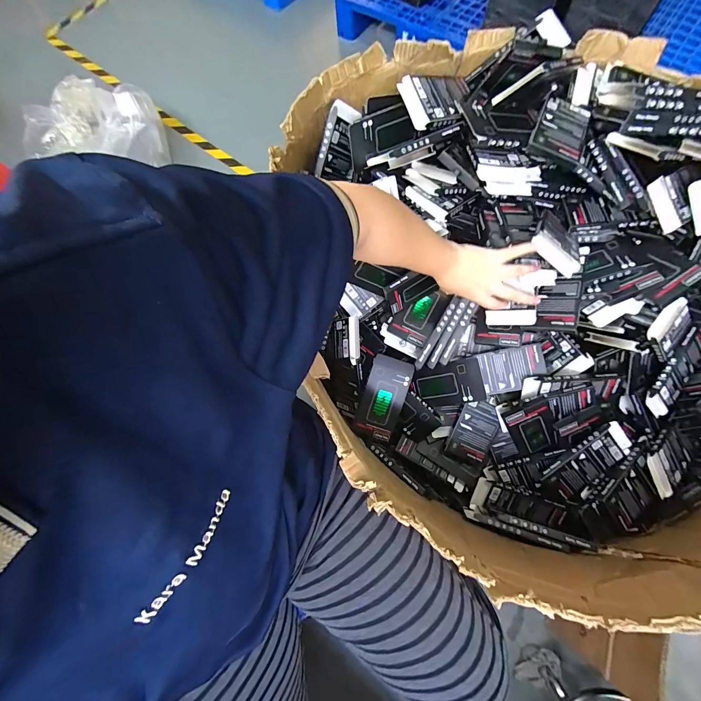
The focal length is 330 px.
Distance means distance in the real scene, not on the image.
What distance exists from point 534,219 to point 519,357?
23.3cm

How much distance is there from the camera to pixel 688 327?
51.8cm

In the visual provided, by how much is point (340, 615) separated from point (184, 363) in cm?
43.4

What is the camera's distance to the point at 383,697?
792mm

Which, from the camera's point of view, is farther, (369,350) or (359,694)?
(359,694)

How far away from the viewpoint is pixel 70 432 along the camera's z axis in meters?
0.124

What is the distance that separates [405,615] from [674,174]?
0.710m

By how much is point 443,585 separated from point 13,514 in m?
0.469

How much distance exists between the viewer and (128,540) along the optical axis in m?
0.153

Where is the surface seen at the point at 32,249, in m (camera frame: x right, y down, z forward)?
(-0.102, -0.032, 0.106)

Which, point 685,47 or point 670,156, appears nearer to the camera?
point 670,156

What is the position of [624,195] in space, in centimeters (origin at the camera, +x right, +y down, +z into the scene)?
(41.1, -23.2, 49.4)

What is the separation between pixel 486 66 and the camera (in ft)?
1.821

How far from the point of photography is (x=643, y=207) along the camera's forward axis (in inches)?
19.06

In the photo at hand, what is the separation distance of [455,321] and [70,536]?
0.517 m

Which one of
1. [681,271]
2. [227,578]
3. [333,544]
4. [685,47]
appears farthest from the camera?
[685,47]

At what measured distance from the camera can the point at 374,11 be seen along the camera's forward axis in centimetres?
135.3

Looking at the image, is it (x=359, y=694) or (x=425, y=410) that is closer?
(x=425, y=410)

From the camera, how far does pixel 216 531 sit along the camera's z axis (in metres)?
0.198

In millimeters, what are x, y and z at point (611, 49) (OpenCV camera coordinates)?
(424, -488, 535)

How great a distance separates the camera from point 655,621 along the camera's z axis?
0.293 meters

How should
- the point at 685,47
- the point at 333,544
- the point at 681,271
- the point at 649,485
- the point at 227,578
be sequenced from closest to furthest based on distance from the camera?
1. the point at 227,578
2. the point at 333,544
3. the point at 681,271
4. the point at 649,485
5. the point at 685,47

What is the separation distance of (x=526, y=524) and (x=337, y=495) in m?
0.327
